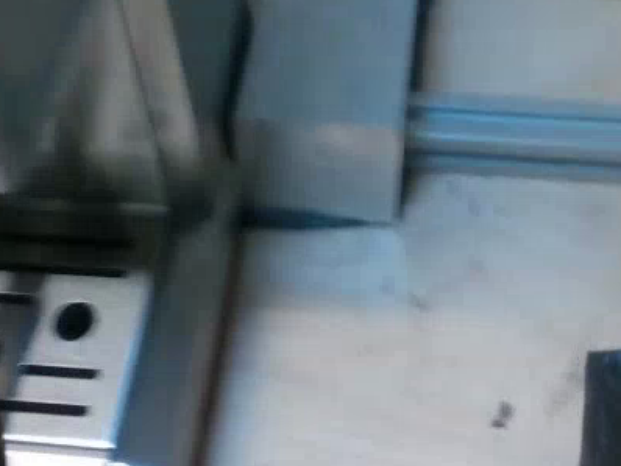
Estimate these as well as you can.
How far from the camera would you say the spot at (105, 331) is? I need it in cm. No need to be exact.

40 cm

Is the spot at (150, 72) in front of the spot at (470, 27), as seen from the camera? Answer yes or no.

yes

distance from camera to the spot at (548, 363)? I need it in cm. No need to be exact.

44 cm

